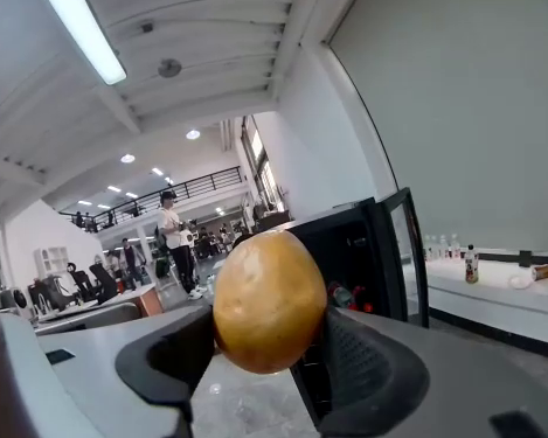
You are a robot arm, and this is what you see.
Tell me the depth offset from the fruit at (269, 300) to the point at (266, 80).
A. 3.23 m B. 2.18 m
B
does the point at (276, 131) sit closer to the lens than the point at (400, 171) does
A. Yes B. No
B
For this image, is the camera closer to the point at (331, 68) or not, when compared with the point at (174, 108)?
A. Yes B. No
A
Work out how far the point at (276, 131) is from the fruit at (269, 300).
A. 3.29 m B. 1.70 m C. 6.37 m
A
